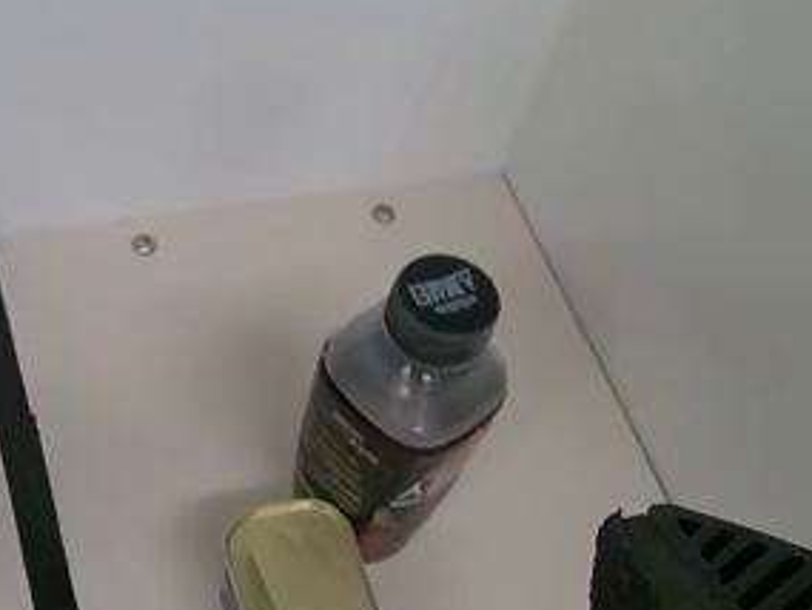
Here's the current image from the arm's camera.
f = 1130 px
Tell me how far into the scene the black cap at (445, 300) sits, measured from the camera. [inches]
around 15.9in
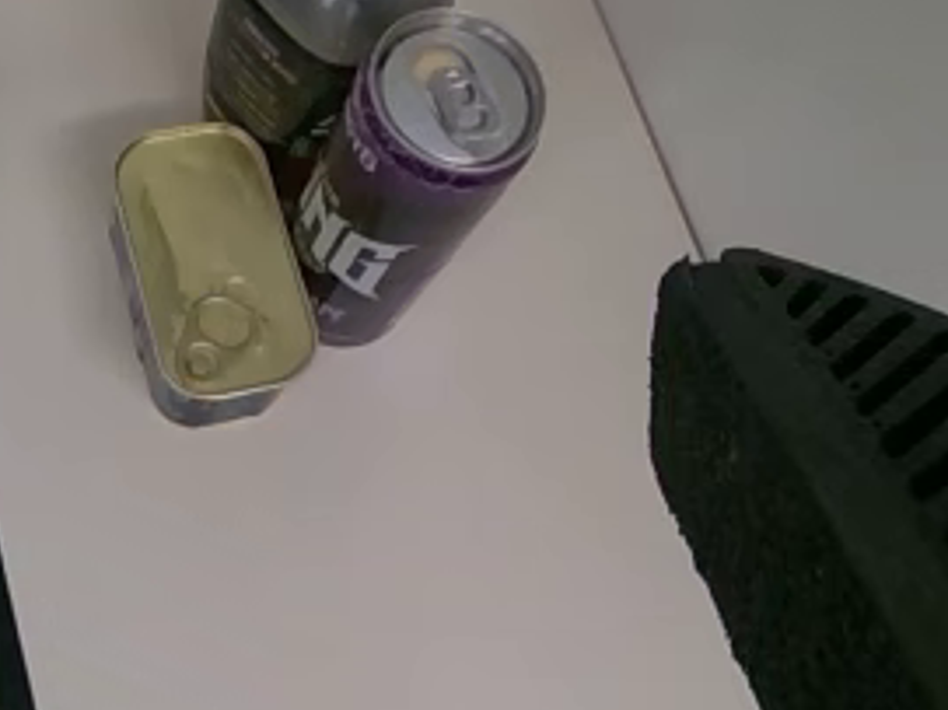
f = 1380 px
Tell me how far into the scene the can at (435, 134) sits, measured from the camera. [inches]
around 15.7in
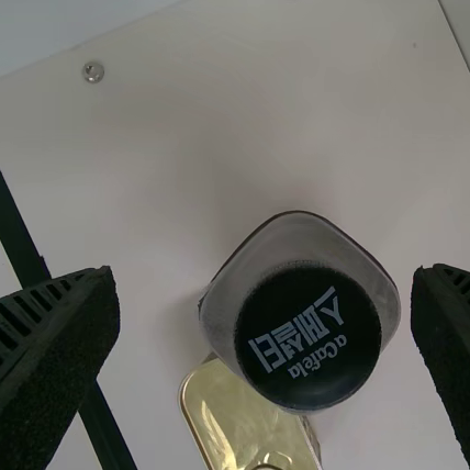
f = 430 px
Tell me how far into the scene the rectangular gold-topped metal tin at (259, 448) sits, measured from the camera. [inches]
around 9.0in
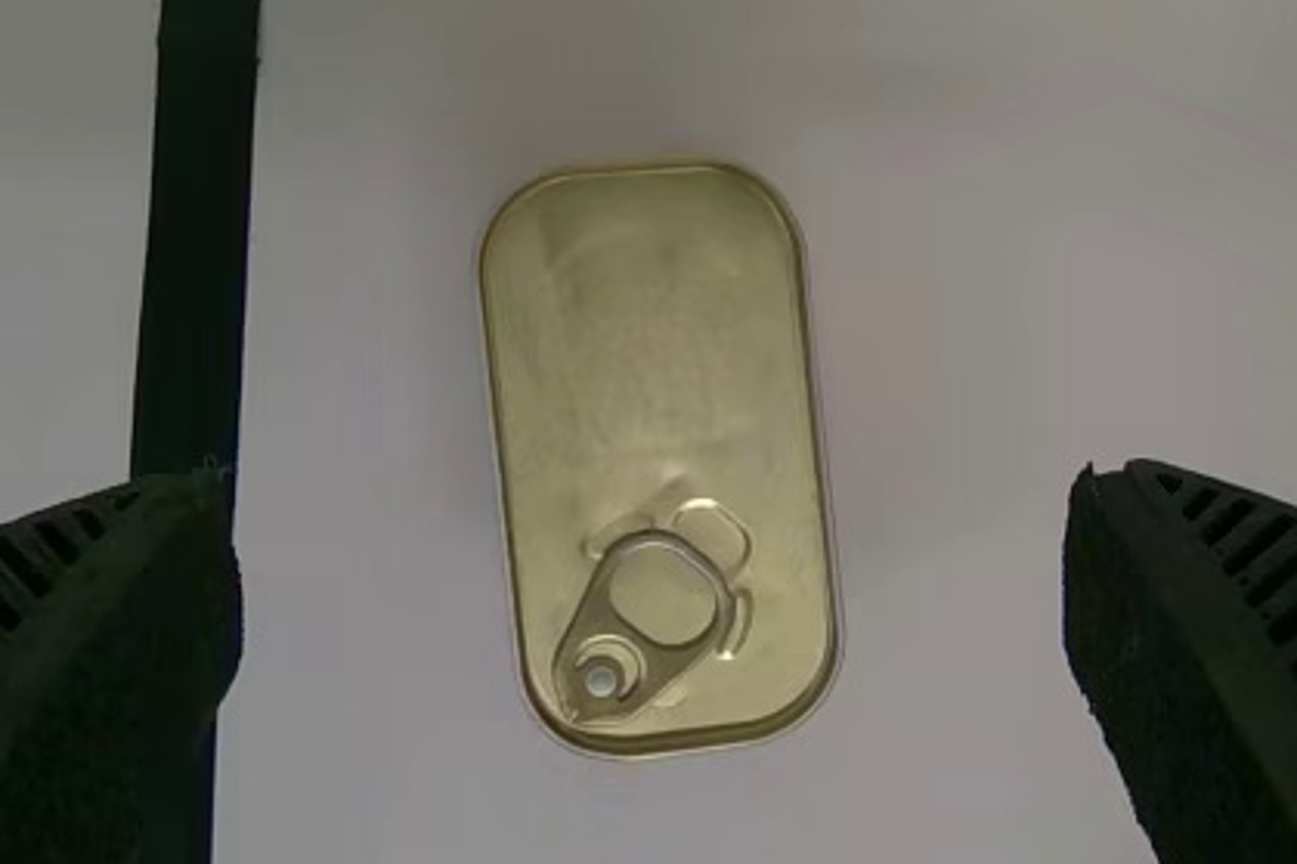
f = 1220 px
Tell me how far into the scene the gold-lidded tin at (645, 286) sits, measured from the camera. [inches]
around 8.1in
